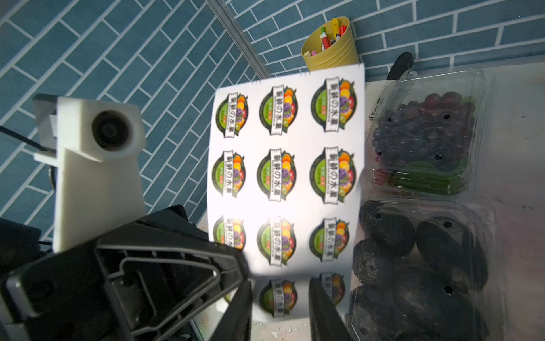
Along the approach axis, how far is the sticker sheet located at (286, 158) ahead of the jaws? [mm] 21 millimeters.
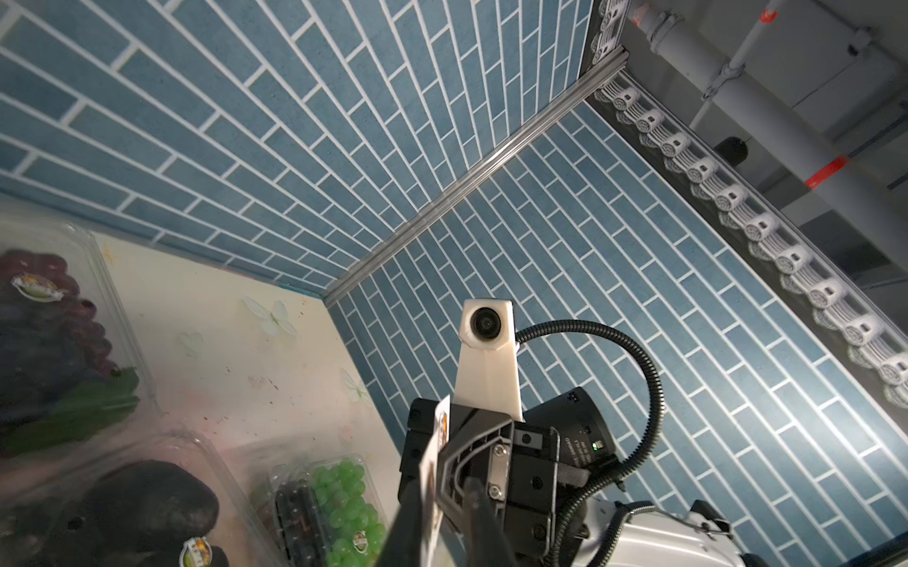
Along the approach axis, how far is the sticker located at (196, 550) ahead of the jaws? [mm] 68 millimeters.
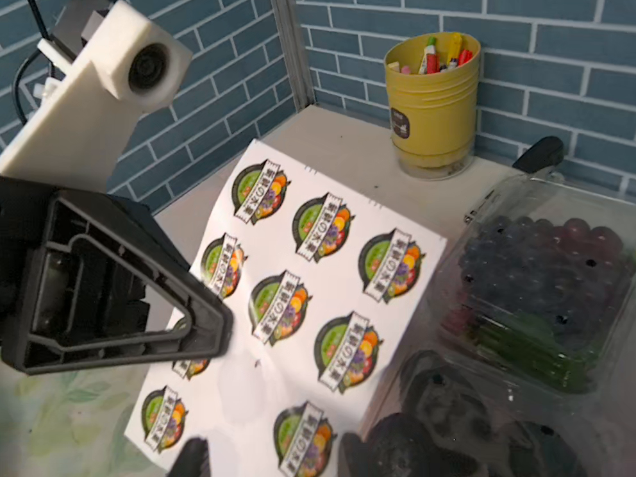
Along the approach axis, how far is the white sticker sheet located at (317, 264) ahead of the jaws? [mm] 72 millimeters.
